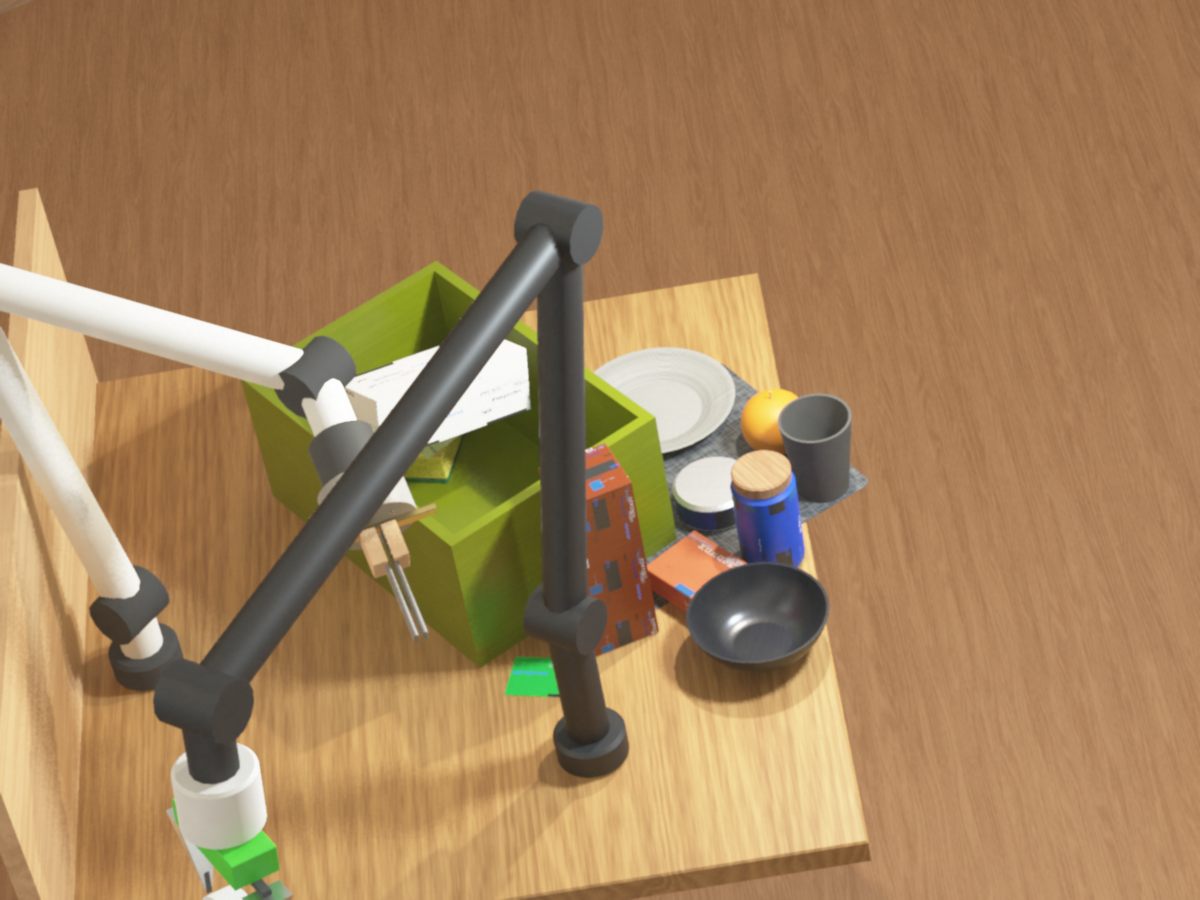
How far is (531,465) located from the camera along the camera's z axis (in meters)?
3.700

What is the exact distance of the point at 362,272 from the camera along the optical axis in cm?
517.0

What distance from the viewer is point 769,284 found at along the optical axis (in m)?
5.008

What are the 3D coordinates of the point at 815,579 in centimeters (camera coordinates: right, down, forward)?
(21.6, 13.0, 344.1)

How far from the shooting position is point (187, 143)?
18.009 ft

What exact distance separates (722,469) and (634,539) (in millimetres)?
237

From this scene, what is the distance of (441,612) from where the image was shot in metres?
3.489

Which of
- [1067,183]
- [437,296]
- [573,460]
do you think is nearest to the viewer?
[573,460]

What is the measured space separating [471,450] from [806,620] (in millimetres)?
480

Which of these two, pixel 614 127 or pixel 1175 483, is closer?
pixel 1175 483

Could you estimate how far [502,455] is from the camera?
3.720 m

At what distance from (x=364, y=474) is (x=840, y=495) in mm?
857

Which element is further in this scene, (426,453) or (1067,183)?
(1067,183)

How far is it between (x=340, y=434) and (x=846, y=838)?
2.007 ft

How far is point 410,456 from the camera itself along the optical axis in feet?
9.490

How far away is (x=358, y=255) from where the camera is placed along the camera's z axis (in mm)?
5203

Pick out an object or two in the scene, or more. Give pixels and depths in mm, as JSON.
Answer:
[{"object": "jar", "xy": [767, 509], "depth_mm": 3452}, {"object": "cup", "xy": [818, 445], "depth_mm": 3526}]

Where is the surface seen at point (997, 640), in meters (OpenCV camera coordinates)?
(0.508, 0.244, 4.398)
